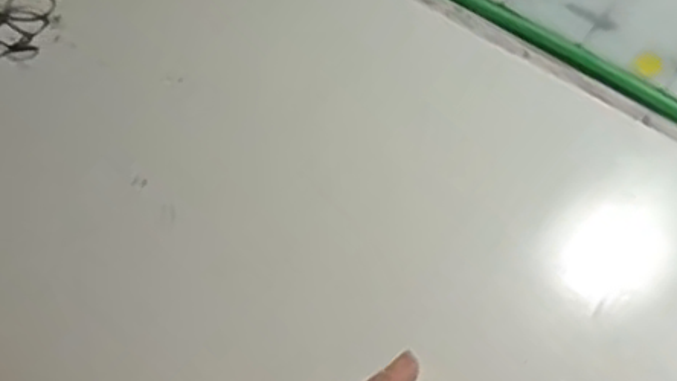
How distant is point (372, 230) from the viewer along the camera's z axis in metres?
0.588

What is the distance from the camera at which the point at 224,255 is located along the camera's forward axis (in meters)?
0.512

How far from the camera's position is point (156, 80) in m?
0.434

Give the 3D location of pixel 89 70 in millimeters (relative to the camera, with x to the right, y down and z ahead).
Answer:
(-111, -54, 418)

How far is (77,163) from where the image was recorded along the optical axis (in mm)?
441

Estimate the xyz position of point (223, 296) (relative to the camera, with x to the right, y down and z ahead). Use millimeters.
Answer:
(-64, 59, 524)

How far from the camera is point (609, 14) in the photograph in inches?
15.30

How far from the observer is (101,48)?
1.372 feet

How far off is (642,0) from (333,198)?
0.226 m

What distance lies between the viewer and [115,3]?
43.1 cm

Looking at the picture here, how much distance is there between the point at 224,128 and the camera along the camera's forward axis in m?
0.475

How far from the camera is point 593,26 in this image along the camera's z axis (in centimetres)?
38.9

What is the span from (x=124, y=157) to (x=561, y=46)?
211 mm

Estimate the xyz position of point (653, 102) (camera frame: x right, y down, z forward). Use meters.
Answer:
(0.130, -0.036, 0.377)
